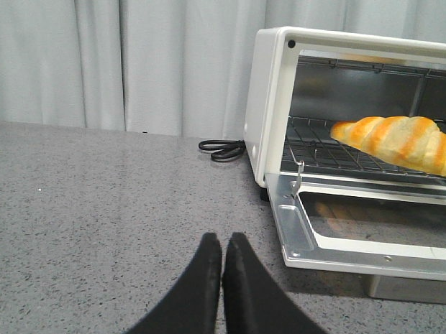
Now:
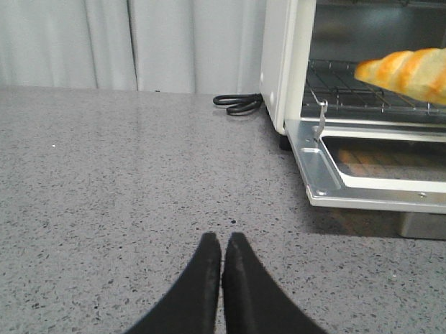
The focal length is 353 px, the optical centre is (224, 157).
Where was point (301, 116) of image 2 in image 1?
[281, 169]
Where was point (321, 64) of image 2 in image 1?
[300, 120]
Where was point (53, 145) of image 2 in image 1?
[39, 189]
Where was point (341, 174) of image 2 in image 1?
[315, 234]
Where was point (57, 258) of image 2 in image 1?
[38, 314]
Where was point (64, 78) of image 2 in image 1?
[53, 116]
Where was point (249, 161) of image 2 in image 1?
[230, 211]
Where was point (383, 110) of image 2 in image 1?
[356, 169]
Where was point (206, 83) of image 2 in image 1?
[192, 126]
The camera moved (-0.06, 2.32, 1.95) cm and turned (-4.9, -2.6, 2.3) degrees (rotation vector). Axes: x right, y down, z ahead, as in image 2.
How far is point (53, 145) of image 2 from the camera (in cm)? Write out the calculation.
In image 1: (39, 189)
Lens distortion: small
With the camera's turn undone = (39, 189) rotated by (4.9, 2.6, -2.3) degrees = (61, 165)
Shift in y = 165 − 145 = 20 px
Pixels from centre = 165 − 157 = 8 px
Depth = (focal length × move down − pixels from centre × move ahead) ÷ shift = (353 × 2.32 − 8 × 1.95) ÷ 20 = (818.96 − 15.6) ÷ 20 = 803.36 ÷ 20 = 40.2 cm
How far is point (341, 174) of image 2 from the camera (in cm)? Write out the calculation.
In image 1: (315, 234)
Lens distortion: small
With the camera's turn undone = (315, 234) rotated by (4.9, 2.6, -2.3) degrees = (333, 200)
Shift in y = 200 − 174 = 26 px
Pixels from centre = 200 − 157 = 43 px
Depth = (focal length × move down − pixels from centre × move ahead) ÷ shift = (353 × 2.32 − 43 × 1.95) ÷ 26 = (818.96 − 83.85) ÷ 26 = 735.11 ÷ 26 = 28.3 cm
